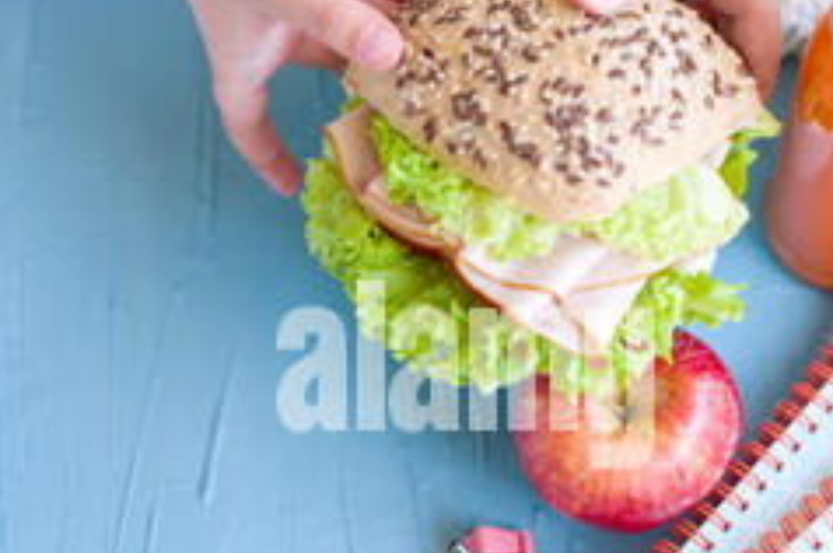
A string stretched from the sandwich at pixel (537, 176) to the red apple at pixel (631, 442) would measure 104 mm.
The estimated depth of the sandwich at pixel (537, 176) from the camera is 629 mm.
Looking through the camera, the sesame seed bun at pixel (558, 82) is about 628 mm away.
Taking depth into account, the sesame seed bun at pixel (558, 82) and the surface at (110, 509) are 216 mm apart.
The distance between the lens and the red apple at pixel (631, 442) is 694 mm.
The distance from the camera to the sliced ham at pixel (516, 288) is 651 mm.
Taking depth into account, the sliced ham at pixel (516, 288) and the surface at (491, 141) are 45 mm apart.
